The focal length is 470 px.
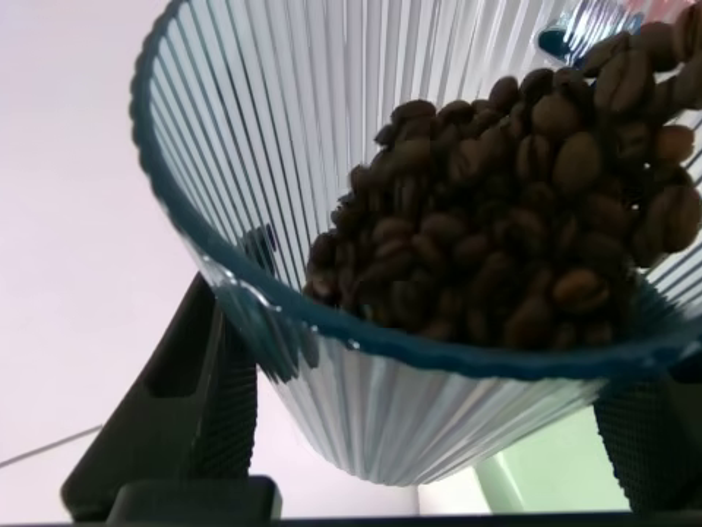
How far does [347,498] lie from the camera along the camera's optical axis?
1.951 ft

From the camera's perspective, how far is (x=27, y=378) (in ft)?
1.289

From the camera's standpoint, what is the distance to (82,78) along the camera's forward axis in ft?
1.045

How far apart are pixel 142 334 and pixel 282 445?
20.8 centimetres

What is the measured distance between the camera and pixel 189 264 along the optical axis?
1.303 ft

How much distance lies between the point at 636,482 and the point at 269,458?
0.496 metres

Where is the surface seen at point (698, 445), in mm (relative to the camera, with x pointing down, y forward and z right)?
(27, 66, 51)

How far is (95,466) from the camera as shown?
0.222 ft

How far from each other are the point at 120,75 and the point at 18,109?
67 mm

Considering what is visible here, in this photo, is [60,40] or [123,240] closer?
[60,40]

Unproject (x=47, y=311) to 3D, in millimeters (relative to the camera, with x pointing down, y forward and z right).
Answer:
(37, 376, -234)

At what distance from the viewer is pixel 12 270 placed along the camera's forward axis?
14.07 inches

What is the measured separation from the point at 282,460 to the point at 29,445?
0.786 feet

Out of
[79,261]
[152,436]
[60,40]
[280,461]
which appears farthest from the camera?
[280,461]

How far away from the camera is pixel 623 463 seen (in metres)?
0.087

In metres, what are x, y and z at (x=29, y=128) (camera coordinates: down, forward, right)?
(-0.090, 0.322, -0.213)

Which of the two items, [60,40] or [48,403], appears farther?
[48,403]

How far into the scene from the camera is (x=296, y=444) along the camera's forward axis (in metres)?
0.530

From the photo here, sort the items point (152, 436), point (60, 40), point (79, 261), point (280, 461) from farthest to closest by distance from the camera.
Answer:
point (280, 461)
point (79, 261)
point (60, 40)
point (152, 436)

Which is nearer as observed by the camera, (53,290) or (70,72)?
(70,72)

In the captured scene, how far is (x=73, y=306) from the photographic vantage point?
38.0 cm
